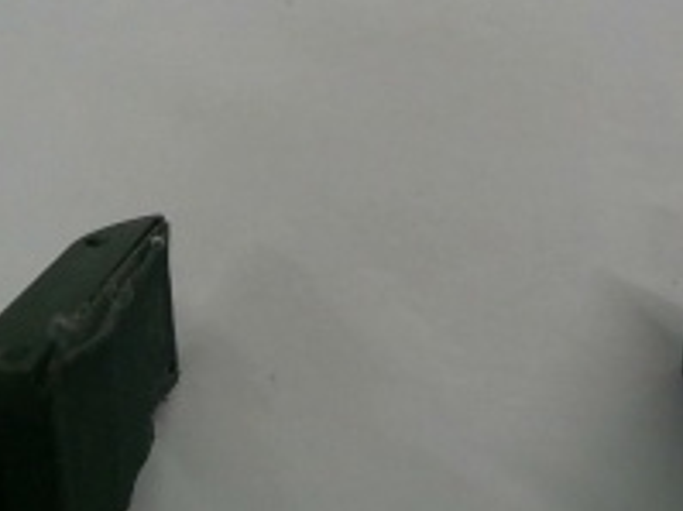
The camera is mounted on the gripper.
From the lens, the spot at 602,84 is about 130 millimeters away.
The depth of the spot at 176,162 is 123 millimeters.
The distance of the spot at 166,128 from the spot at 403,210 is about 43 millimeters.
